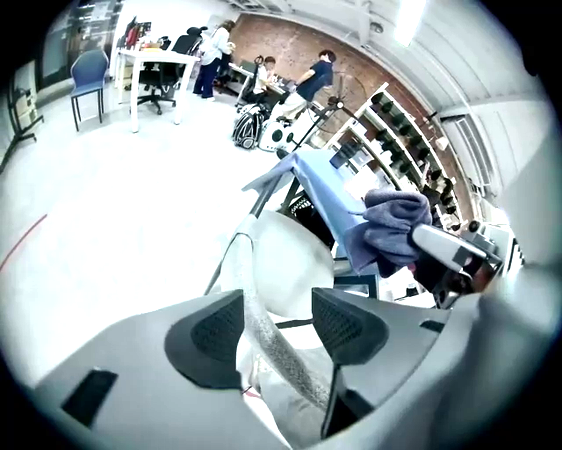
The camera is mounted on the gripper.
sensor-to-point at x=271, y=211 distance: 0.530 metres
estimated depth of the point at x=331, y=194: 0.439 metres
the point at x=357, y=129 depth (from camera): 1.917 metres
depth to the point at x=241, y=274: 0.160 metres
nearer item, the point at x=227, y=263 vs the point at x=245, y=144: The point at x=227, y=263
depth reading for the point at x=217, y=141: 1.264 metres
